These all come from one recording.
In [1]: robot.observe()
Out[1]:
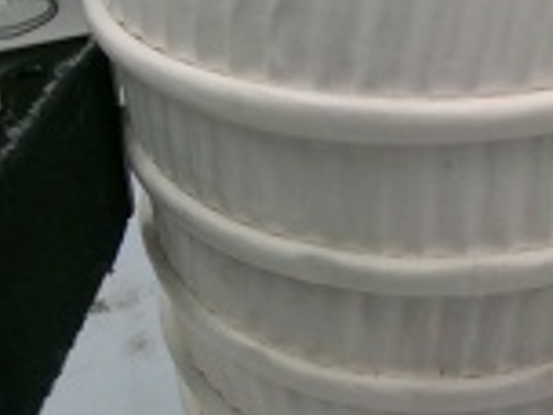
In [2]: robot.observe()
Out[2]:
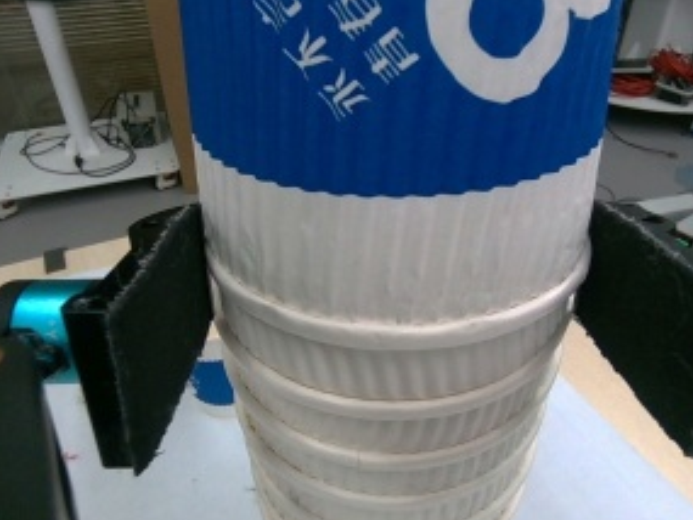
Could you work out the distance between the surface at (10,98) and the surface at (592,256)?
2887mm
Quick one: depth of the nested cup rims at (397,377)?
87mm
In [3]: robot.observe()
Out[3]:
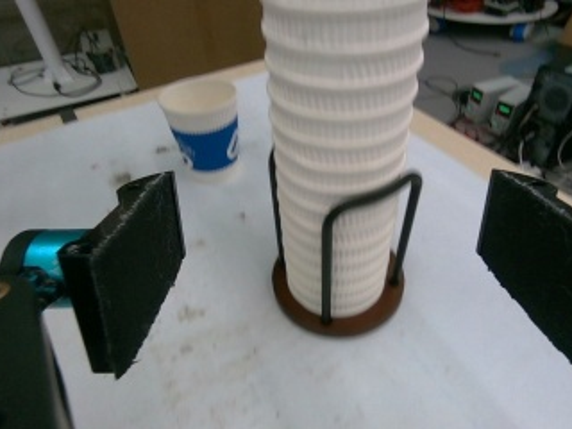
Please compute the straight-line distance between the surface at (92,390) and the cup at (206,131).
238mm
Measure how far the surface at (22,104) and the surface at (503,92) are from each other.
2208mm
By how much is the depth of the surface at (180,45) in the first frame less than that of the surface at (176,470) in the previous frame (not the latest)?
284mm
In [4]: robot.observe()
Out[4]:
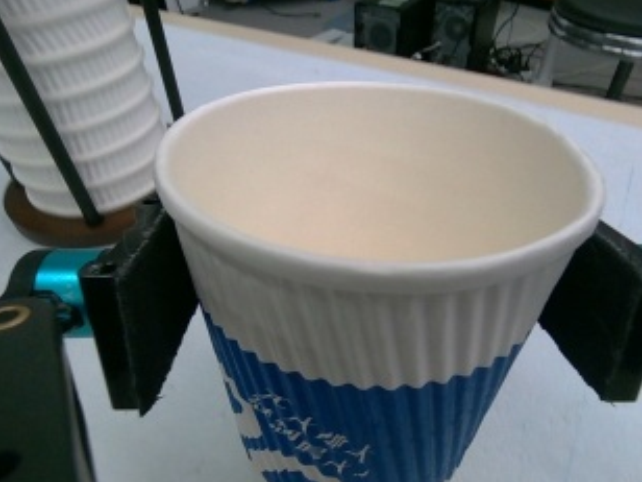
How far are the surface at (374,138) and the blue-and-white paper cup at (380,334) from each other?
56mm
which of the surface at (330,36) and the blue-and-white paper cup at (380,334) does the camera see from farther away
the surface at (330,36)
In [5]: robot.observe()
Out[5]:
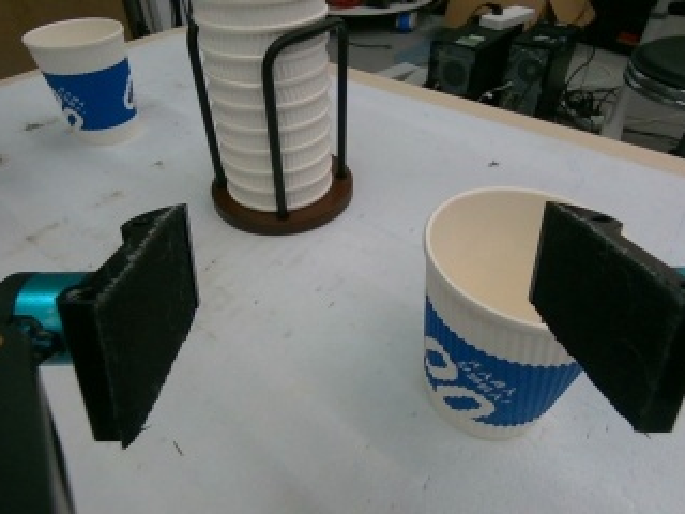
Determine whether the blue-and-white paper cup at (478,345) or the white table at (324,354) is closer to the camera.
the blue-and-white paper cup
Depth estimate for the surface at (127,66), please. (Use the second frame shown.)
2380mm
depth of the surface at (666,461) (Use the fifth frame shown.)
206mm
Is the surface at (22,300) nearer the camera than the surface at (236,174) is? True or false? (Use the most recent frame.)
true
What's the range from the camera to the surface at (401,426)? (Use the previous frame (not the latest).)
73mm
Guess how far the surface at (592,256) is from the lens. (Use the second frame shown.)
104mm
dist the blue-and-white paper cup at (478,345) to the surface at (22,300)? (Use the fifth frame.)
137mm
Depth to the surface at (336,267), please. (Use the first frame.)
77mm
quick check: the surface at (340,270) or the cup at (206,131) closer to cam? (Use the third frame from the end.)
the surface at (340,270)
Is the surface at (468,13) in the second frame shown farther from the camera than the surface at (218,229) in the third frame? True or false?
false
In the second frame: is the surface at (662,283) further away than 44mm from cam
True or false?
true
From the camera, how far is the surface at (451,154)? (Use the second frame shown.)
72mm
